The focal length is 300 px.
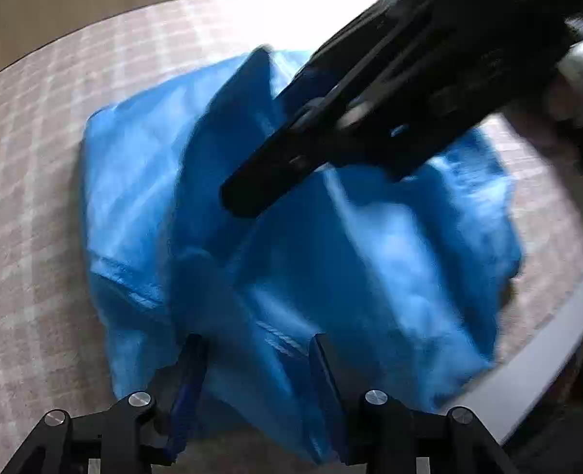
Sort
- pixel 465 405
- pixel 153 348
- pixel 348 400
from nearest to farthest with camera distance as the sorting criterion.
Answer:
pixel 348 400 < pixel 153 348 < pixel 465 405

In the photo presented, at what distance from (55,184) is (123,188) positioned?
9.8 centimetres

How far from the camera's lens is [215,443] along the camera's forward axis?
13.0 centimetres

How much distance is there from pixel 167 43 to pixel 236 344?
0.292 metres

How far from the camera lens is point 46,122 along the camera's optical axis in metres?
0.187

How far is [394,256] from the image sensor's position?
0.488 ft

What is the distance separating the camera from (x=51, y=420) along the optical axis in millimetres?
50

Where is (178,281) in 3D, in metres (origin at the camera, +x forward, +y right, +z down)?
(0.108, -0.043, 0.017)

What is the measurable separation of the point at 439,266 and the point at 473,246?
0.025m

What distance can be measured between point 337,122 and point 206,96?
0.398 feet

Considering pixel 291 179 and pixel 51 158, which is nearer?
pixel 291 179

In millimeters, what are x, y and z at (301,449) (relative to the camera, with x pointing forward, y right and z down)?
(105, 7, 91)

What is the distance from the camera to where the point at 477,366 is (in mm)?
131

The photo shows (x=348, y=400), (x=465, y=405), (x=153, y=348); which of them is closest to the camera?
(x=348, y=400)

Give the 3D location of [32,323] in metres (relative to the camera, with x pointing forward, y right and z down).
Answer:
(0.132, -0.166, 0.053)

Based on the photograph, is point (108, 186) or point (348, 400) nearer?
point (348, 400)

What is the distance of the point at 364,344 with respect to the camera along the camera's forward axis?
0.385 feet

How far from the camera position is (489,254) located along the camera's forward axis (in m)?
0.154

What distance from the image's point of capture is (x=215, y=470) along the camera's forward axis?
124 millimetres

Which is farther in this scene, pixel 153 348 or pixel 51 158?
pixel 51 158

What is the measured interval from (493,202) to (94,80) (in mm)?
345

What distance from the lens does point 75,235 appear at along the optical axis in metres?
0.158

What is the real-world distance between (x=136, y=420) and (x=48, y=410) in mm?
136
